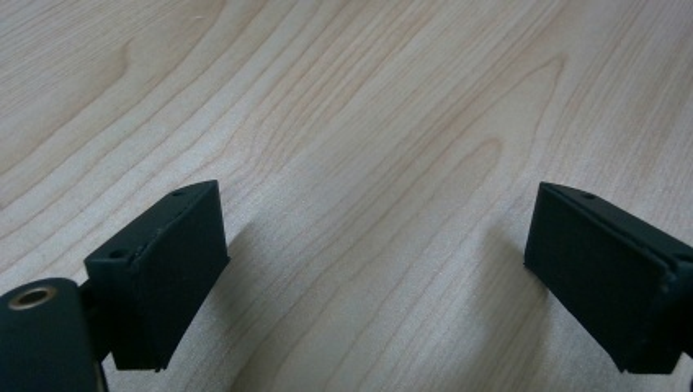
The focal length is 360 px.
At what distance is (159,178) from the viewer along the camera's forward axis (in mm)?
111

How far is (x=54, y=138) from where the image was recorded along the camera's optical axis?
0.384ft

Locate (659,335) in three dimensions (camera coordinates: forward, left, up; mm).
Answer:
(61, -54, -24)

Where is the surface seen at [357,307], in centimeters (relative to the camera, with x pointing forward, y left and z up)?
(9.5, -0.3, -3.0)

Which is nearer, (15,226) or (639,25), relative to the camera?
(15,226)

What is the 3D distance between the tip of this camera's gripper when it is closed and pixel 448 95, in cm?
5.2

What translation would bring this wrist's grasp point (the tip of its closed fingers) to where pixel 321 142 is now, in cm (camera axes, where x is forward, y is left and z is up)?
(0.3, 1.8, 2.5)

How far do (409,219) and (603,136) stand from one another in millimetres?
74

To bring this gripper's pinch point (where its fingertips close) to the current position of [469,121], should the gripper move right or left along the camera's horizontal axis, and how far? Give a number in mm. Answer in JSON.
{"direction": "right", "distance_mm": 32}

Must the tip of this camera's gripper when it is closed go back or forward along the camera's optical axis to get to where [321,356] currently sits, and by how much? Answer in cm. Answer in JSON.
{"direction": "back", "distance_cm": 2.4}

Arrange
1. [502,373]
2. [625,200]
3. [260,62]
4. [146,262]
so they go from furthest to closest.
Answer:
1. [260,62]
2. [625,200]
3. [502,373]
4. [146,262]

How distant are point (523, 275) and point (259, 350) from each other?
0.07 metres

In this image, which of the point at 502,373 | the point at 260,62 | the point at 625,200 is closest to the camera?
the point at 502,373

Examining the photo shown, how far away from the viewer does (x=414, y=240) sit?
102 millimetres

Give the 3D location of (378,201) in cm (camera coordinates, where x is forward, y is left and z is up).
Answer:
(10.8, -1.0, -0.2)

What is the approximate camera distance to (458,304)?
0.10 metres

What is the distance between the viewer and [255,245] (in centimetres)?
10.2

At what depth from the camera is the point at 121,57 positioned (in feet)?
0.43

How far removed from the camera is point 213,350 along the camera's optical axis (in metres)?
0.09

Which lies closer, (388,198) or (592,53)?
(388,198)

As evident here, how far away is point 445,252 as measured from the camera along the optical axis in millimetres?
101

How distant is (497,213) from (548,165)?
1.00 inches

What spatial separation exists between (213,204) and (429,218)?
0.197ft

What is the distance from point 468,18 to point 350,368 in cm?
13.5

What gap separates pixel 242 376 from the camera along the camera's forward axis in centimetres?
8.8

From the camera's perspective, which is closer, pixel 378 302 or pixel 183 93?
pixel 378 302
